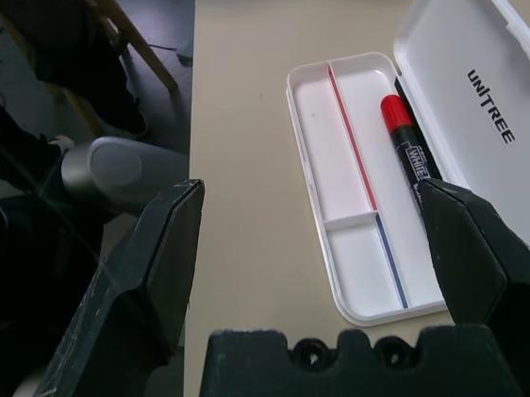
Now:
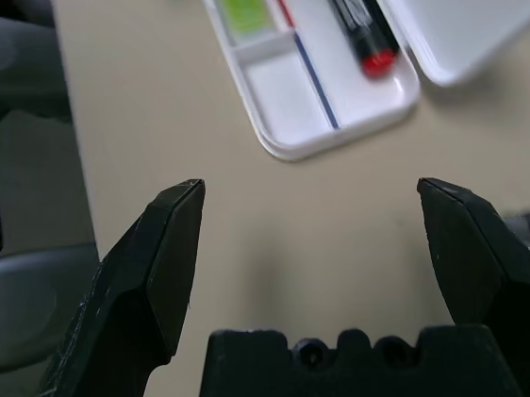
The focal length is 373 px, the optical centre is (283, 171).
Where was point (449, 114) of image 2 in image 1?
hidden
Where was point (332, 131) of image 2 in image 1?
[402, 310]
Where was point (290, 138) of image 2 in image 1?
[365, 310]
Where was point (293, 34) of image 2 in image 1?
[375, 213]
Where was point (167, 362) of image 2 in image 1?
on the gripper
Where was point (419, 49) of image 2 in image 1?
hidden
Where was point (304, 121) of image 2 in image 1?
[377, 293]
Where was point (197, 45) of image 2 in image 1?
[294, 211]
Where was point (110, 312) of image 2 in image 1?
on the gripper
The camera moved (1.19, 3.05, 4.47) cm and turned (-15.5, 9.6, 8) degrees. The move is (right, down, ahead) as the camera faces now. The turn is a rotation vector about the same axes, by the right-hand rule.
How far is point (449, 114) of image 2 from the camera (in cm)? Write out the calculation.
In image 1: hidden, so can't triangulate
Estimated depth ≈ 20.0 cm
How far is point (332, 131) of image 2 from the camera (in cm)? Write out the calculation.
In image 1: (402, 310)
Lens distortion: small
Without the rotation = (402, 310) rotated by (15.5, -9.6, -8) degrees = (341, 188)
Parallax in y = 188 - 131 = 57 px
Pixels from centre = 188 - 171 = 17 px
Depth = (focal length · move down - pixels from centre · move ahead) / parallax = (373 · 3.05 - 17 · 4.47) / 57 = (1137.65 - 75.99) / 57 = 1061.66 / 57 = 18.6 cm
